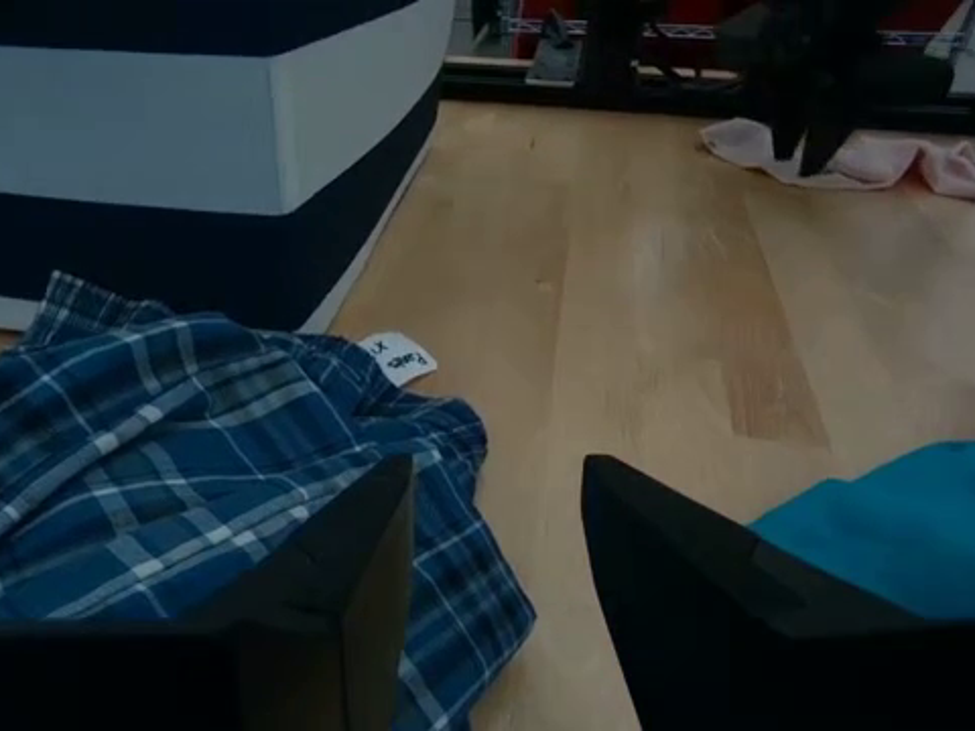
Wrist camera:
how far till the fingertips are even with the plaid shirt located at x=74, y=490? The plaid shirt lies ahead of the gripper tips, along the gripper axis, by 4 centimeters.
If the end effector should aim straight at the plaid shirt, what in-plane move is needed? Before approaching the plaid shirt, the arm must first move 10 centimeters left and 2 centimeters down.
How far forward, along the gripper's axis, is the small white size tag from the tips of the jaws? Measured along the approach axis, the fingertips are short of the small white size tag by 22 centimeters.
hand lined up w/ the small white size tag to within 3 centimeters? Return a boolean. false
